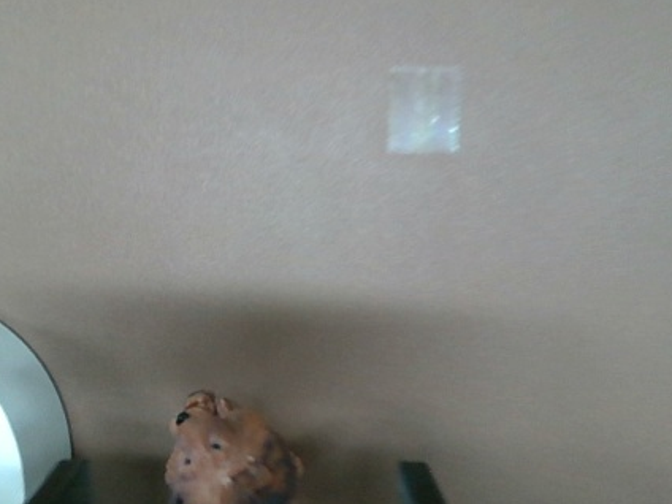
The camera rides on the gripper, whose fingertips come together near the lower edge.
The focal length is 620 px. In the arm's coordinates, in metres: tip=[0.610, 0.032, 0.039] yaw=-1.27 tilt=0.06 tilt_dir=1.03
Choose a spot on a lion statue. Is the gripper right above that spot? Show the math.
Lion statue: at (233, 498)
Going straight down, the gripper lands at: (243, 483)
Gap right in the image ≈ 0.000 m
Gap up in the image ≈ 0.004 m
Image right, in the arm's axes = (cos(yaw), sin(yaw)) = (cos(-1.27), sin(-1.27)) = (0.296, -0.955)
Image up, in the arm's axes = (-sin(yaw), cos(yaw)) = (0.955, 0.296)
Move = gap right × image right + gap up × image up = 0.000 × (0.296, -0.955) + 0.004 × (0.955, 0.296) = (0.004, 0.001) m
Goal = tip + move = (0.610, 0.032) + (0.004, 0.001) = (0.614, 0.033) m
Distance to move = √(0.004² + 0.001²) = 0.004 m
Lined up (within 0.02 m)? 0.004 < 0.02, so yes
